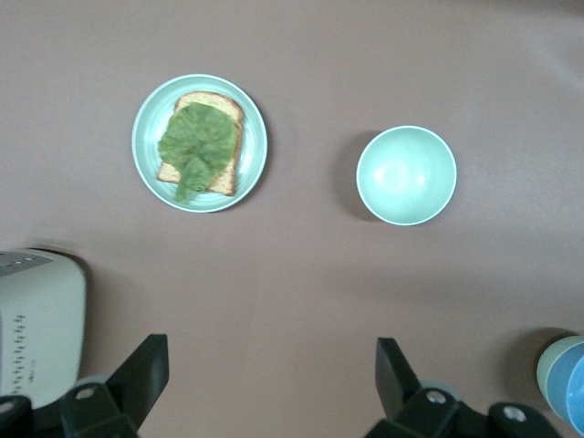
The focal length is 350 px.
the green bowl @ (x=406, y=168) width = 0.134 metres
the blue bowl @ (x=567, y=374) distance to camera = 0.467 metres
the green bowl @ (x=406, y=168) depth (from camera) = 0.519 metres
